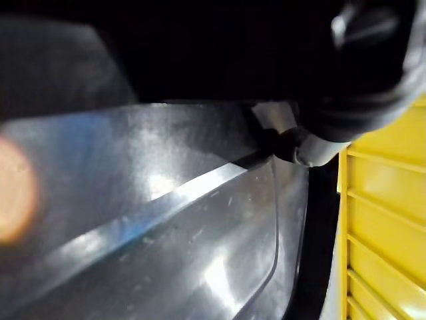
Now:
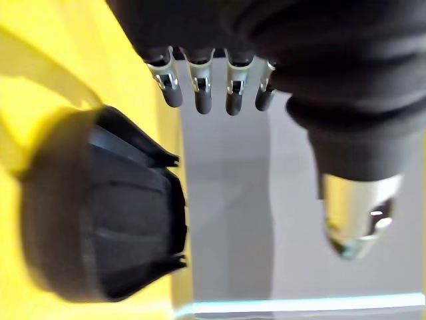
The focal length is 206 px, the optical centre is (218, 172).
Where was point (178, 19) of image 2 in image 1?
on the gripper
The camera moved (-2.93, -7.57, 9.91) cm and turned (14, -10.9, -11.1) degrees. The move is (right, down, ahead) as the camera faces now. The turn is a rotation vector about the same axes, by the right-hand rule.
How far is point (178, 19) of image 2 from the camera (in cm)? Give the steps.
Match in image 1: it moves with the camera, so can't triangulate
Depth by eye ≈ 6.5 cm
